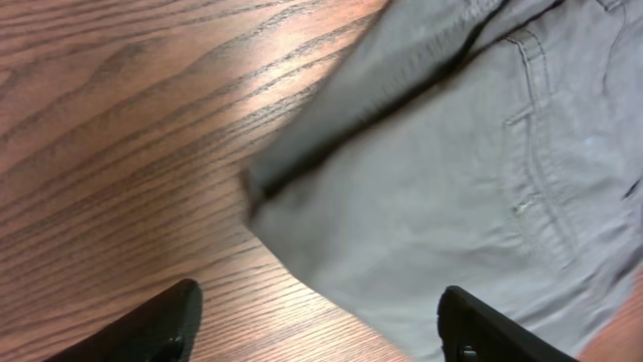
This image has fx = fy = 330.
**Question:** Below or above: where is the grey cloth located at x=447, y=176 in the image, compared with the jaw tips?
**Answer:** above

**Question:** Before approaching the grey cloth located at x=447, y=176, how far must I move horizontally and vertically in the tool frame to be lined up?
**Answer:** 8.5 cm right, then 2.2 cm down

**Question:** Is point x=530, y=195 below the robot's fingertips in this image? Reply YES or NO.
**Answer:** NO

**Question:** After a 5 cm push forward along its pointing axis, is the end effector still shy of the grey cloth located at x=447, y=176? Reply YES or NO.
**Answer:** YES

